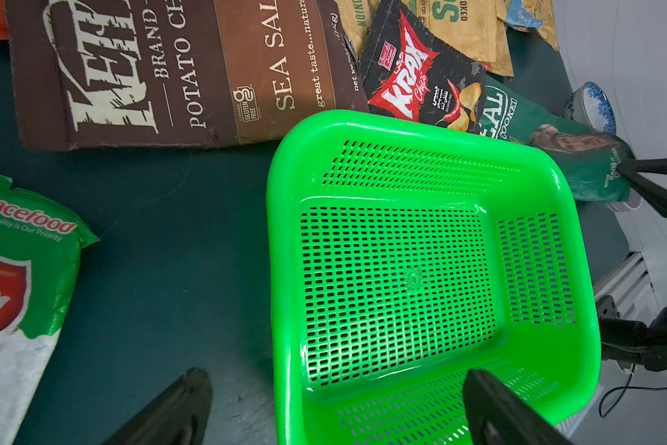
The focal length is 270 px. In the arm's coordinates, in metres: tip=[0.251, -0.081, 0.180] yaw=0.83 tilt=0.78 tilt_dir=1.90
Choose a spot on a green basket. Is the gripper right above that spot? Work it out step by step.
Green basket: at (428, 262)
Going straight down, the gripper lands at: (284, 346)
Gap right in the image ≈ 0.200 m
Gap up in the image ≈ 0.062 m
Image right, in the arm's axes = (cos(yaw), sin(yaw)) = (cos(0.83), sin(0.83)) = (0.675, 0.738)
Image up, in the arm's axes = (-sin(yaw), cos(yaw)) = (-0.738, 0.675)
Move = gap right * image right + gap up * image up = 0.200 * (0.675, 0.738) + 0.062 * (-0.738, 0.675) = (0.089, 0.189) m
Target = tip + move = (0.251, -0.081) + (0.089, 0.189) = (0.340, 0.108) m
Distance to move = sqrt(0.089^2 + 0.189^2) = 0.209 m
Lined up (within 0.02 m)? 0.209 >= 0.02, so no
